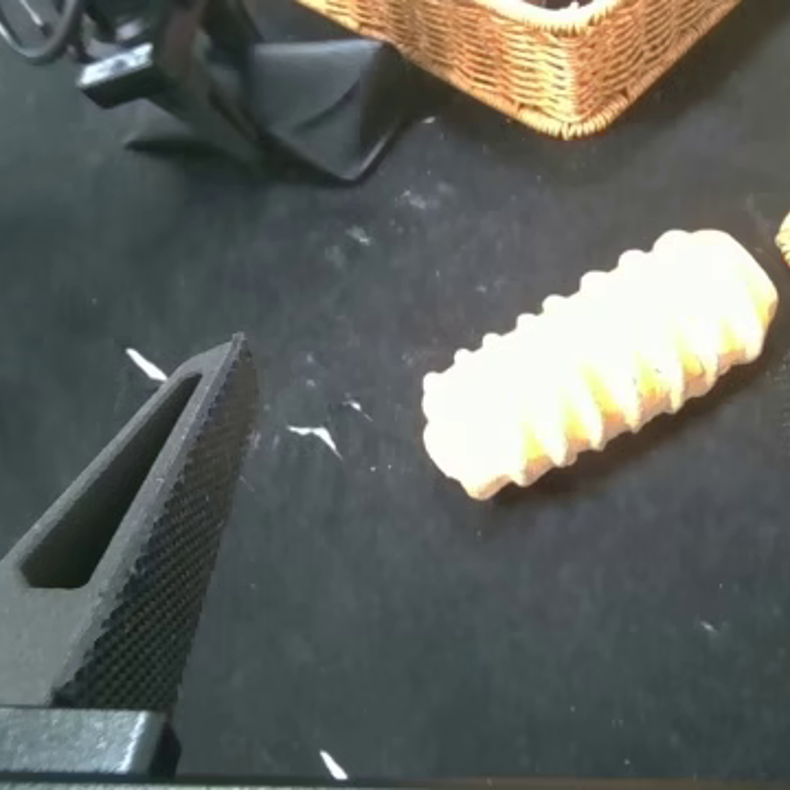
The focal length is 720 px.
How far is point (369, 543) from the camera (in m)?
0.281
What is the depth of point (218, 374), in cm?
11.4
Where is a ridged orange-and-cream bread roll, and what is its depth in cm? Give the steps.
Pixel: (628, 347)
Edges: (429, 449), (762, 272)
Size in pixels = sqrt((762 - 429)**2 + (449 - 272)**2) = 377 px
Real size ~ 14.5 cm
Depth = focal length * real size / size in pixels = 720 * 14.5 / 377 = 27.7 cm
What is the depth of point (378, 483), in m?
0.293
